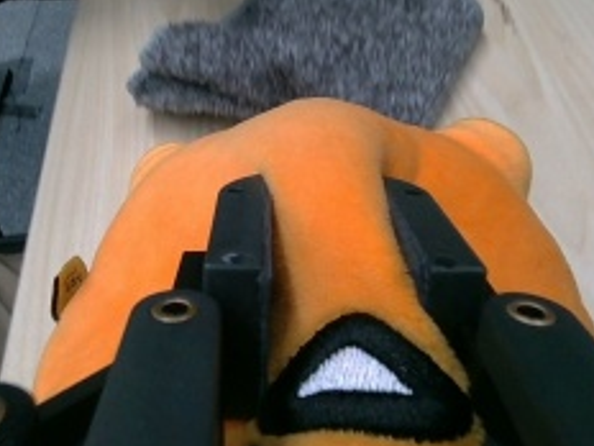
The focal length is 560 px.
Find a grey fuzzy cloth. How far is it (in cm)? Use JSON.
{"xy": [359, 37], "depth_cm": 28.7}
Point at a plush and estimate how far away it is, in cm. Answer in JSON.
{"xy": [357, 426], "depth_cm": 6.7}
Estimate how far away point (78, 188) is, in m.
0.278
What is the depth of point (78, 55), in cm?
34.7
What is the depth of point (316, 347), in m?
0.075
